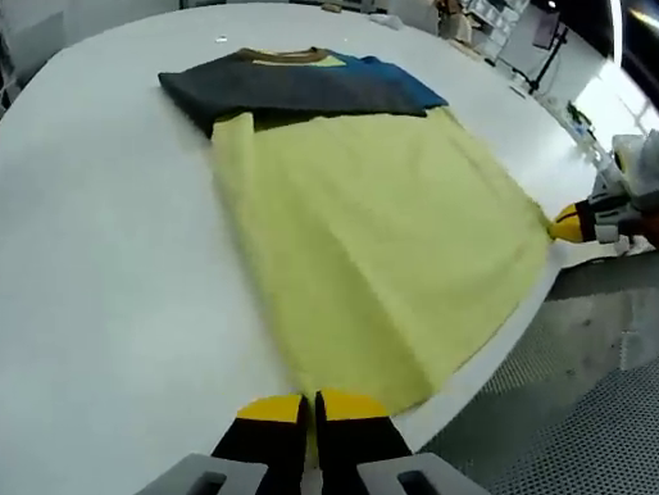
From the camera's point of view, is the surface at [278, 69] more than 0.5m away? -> No.
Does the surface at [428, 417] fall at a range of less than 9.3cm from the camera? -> No.
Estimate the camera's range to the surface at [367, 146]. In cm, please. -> Looks like 23.4cm.
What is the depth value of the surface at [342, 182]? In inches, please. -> Somewhere near 7.8in.
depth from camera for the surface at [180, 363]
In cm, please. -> That's 11.0cm.
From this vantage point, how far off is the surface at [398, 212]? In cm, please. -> About 19.8cm from the camera.
